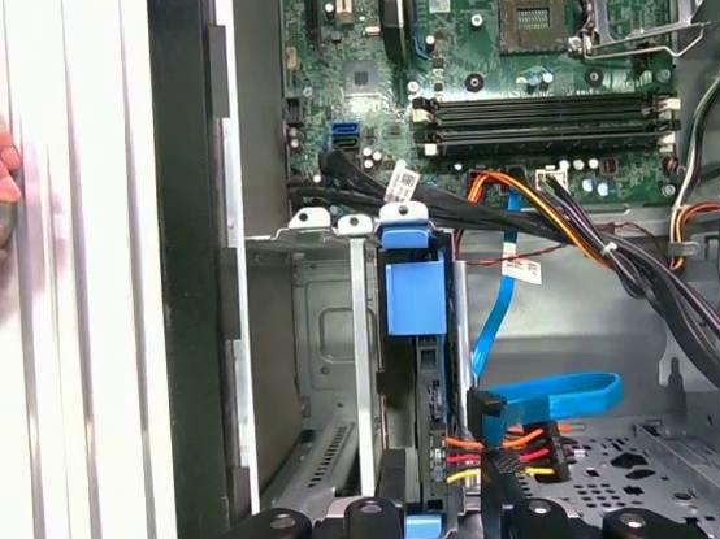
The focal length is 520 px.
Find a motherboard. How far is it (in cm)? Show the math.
Location: (439, 66)
Edges: (286, 81), (673, 81)
Apparent size = 673 − 286 = 387 px
Real size ≈ 24.4 cm
Distance = focal length × real size / apparent size = 520 × 24.4 / 387 = 32.8 cm
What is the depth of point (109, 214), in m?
0.352
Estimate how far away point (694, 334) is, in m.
0.224
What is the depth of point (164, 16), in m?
0.170
